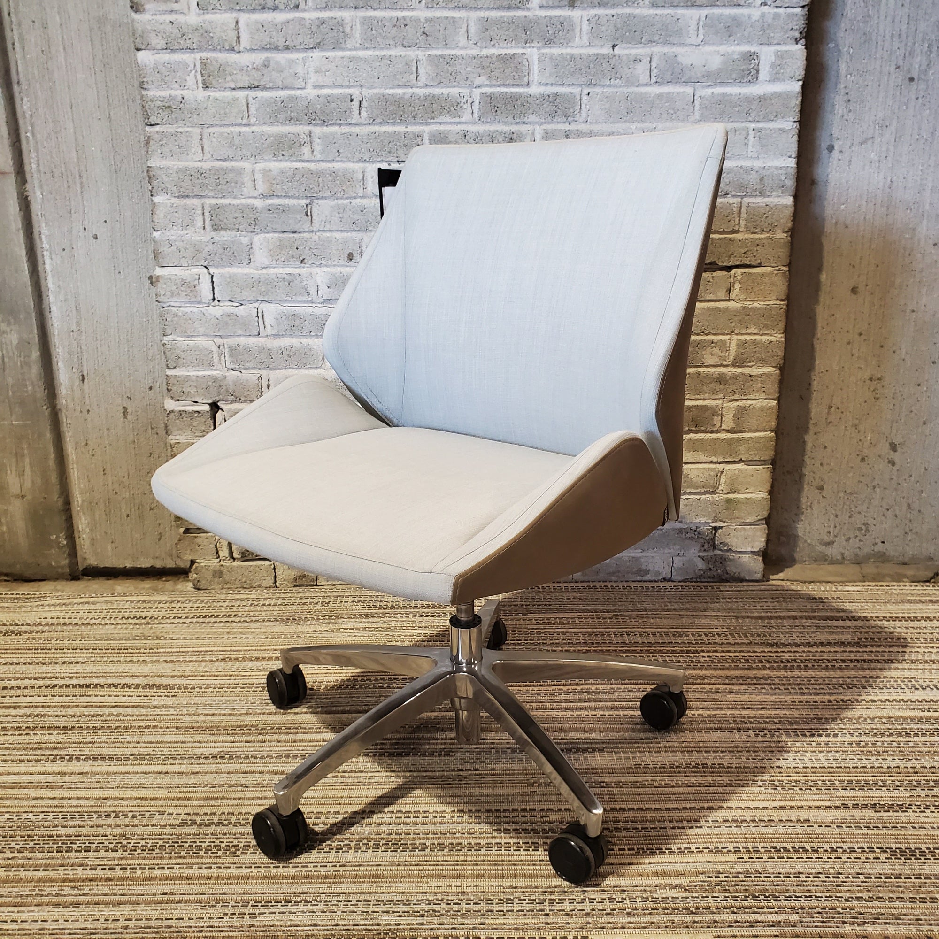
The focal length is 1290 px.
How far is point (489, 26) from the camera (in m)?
2.108
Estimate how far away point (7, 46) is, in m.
2.226
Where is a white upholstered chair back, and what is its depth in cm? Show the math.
Pixel: (533, 290)
Opposite edges: (339, 374), (711, 208)
Size in pixels = √((711 − 339)² + (374 − 208)²) = 407 px
True size ≈ 56.1 cm
Distance from the camera = focal length × true size / size in pixels = 1290 × 56.1 / 407 = 177.8 cm
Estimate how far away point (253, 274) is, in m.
2.234
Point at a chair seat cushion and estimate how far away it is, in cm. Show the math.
Pixel: (350, 489)
Opposite edges: (156, 475), (556, 475)
Size in pixels = 556 − 156 = 400 px
True size ≈ 48.9 cm
Distance from the camera = focal length × true size / size in pixels = 1290 × 48.9 / 400 = 157.7 cm
